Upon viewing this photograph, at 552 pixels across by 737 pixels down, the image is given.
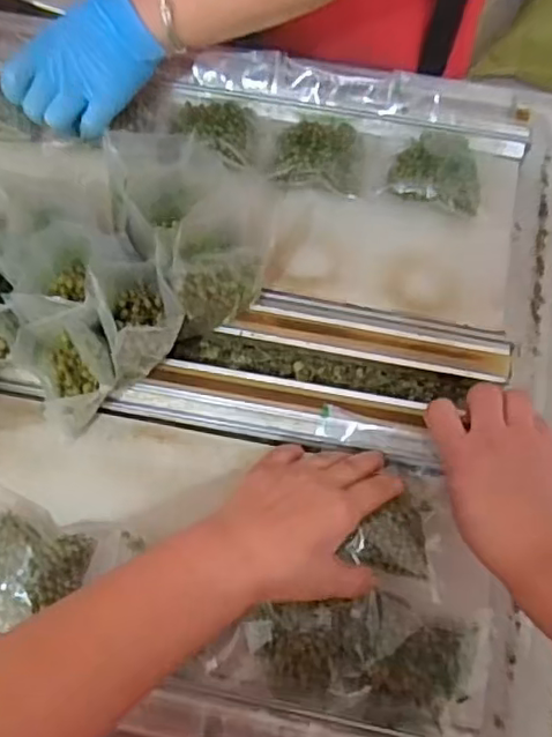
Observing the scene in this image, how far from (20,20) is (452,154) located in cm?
41.8

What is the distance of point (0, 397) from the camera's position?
21.31 inches

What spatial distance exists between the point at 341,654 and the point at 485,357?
242 mm

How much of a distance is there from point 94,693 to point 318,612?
0.187 metres

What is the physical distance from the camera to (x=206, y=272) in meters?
0.482

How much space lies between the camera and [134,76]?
1.778 ft

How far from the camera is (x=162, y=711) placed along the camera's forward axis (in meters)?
0.443

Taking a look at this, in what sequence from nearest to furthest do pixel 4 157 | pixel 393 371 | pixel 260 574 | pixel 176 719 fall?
pixel 260 574
pixel 176 719
pixel 4 157
pixel 393 371

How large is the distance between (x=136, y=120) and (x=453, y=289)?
296mm

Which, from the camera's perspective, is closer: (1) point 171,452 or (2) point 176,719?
(2) point 176,719

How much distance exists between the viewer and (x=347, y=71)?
0.601 m

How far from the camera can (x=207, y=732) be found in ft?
1.434

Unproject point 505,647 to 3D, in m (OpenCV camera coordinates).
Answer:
(0.163, 0.198, 0.503)

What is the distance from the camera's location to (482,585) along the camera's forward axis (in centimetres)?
47.9

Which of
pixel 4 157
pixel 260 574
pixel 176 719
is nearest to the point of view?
pixel 260 574

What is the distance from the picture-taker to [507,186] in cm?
59.3

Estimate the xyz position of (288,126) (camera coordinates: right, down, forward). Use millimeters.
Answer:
(10, -211, 613)

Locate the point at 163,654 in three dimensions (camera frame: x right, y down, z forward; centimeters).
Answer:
(-5.4, 13.6, 33.2)

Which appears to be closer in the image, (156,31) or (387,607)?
(387,607)

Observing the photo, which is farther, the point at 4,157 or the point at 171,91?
the point at 171,91

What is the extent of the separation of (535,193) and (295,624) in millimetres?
418

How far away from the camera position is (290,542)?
0.401m

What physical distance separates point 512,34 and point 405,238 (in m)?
1.145
